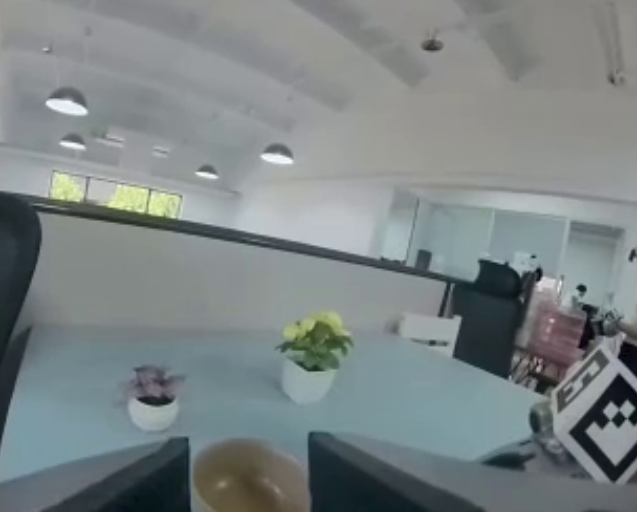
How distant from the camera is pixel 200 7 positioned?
3007mm

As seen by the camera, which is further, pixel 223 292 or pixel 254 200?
pixel 254 200

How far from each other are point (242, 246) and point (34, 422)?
0.59 meters

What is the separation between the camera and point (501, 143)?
3.65 m

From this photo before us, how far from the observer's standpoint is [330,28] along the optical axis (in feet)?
11.24

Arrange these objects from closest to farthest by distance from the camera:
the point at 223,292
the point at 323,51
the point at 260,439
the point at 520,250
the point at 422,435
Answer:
1. the point at 260,439
2. the point at 422,435
3. the point at 223,292
4. the point at 323,51
5. the point at 520,250

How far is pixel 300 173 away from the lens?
548.0 centimetres

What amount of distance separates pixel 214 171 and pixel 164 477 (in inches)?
226.73

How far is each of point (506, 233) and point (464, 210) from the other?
774 millimetres

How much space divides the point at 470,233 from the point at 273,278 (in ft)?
16.70

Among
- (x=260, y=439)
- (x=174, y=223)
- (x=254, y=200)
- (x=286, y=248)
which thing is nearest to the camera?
(x=260, y=439)

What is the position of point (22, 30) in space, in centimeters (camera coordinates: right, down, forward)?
(-363.9, -310.4, 249.9)

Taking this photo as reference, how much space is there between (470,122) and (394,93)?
4.055 feet

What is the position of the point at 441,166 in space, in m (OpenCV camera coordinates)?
(1.621, -1.159, 4.102)

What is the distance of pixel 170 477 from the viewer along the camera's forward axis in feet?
0.25

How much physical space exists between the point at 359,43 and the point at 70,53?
3.90 m

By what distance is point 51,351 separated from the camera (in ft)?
1.29

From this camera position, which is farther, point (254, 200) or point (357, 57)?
point (254, 200)

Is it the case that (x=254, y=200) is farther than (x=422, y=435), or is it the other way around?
(x=254, y=200)

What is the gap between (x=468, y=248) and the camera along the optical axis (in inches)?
203.72

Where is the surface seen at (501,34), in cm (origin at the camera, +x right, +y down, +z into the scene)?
(201.6, -229.8, 287.2)

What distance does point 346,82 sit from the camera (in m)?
4.40

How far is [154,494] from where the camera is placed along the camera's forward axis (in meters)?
0.07
